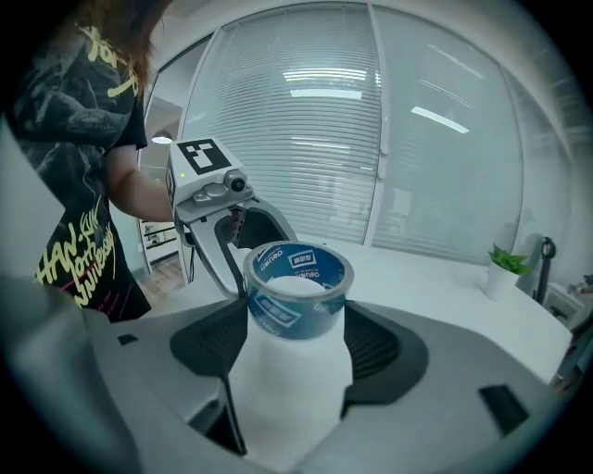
Input: How far is point (382, 216) to point (310, 352)?
A) 149.3 cm
B) 51.2 cm
C) 87.4 cm
Output: B
Input: how far away is point (402, 252) from point (208, 293)
A) 33.0 cm
B) 16.0 cm
C) 68.1 cm
Output: C
Input: In terms of depth, which comes first from the camera: point (264, 340) or point (343, 234)?
A) point (343, 234)
B) point (264, 340)
Output: B
